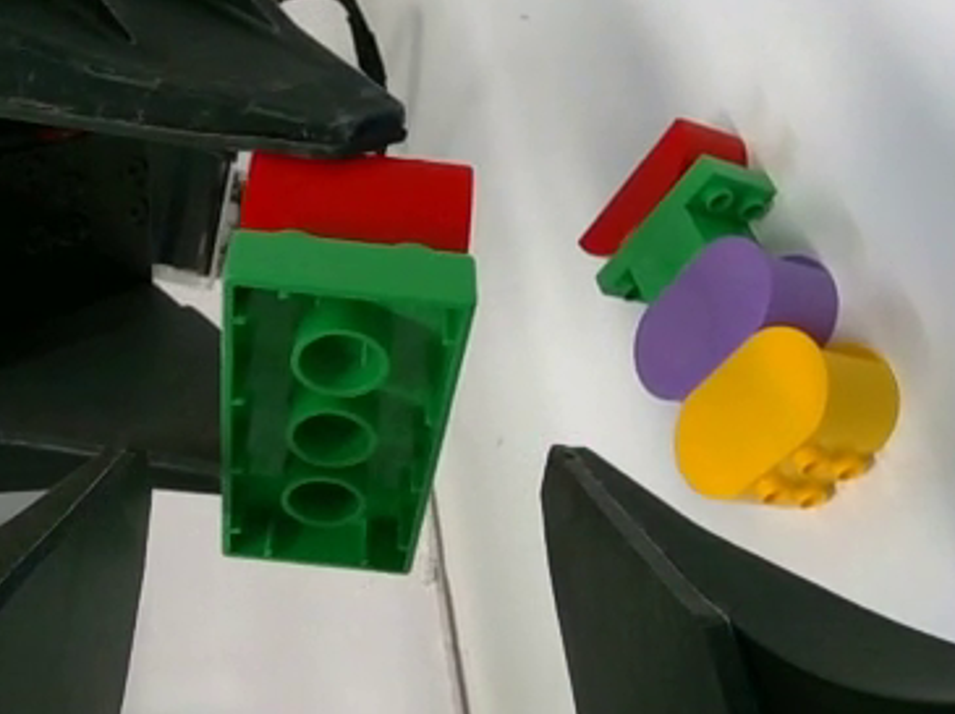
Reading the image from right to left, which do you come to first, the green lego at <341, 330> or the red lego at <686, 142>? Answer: the red lego
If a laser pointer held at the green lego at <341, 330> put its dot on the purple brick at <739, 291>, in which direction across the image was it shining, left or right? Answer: right
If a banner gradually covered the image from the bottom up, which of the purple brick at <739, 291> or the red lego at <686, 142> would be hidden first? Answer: the purple brick
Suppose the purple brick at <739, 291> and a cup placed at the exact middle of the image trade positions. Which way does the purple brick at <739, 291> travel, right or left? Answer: left
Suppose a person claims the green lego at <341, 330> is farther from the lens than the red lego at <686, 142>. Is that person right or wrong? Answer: wrong
